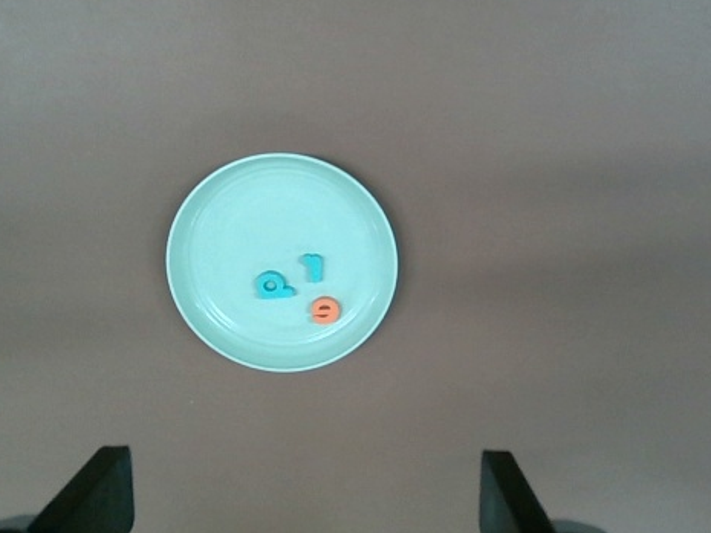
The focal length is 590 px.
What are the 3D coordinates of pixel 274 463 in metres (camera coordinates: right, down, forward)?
(-0.082, 0.199, 0.601)

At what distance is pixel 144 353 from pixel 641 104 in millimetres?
498

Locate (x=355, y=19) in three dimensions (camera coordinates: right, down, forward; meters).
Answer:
(0.000, -0.200, 0.471)

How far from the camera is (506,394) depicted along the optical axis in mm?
580

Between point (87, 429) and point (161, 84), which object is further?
point (87, 429)

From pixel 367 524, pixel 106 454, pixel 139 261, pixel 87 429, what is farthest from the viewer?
pixel 367 524

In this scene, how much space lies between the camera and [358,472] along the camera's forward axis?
60.6cm

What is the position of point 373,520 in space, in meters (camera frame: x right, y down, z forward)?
(0.019, 0.265, 0.624)

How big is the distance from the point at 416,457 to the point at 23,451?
15.54 inches

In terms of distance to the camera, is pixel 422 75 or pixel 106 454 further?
pixel 422 75

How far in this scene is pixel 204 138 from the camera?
1.634ft

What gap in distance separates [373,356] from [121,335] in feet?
0.782

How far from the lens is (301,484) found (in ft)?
2.000

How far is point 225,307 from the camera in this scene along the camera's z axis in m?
0.541

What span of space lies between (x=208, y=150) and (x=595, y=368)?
0.414m

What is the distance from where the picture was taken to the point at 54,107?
19.22 inches

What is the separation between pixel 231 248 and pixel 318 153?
0.114m

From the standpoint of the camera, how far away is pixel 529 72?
1.597 ft

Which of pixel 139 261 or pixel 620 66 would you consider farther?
pixel 139 261

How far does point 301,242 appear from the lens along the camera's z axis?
52.5 centimetres

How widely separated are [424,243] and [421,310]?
0.213ft

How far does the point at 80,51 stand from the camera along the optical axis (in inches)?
18.68

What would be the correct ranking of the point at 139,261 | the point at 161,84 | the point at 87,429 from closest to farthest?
the point at 161,84
the point at 139,261
the point at 87,429
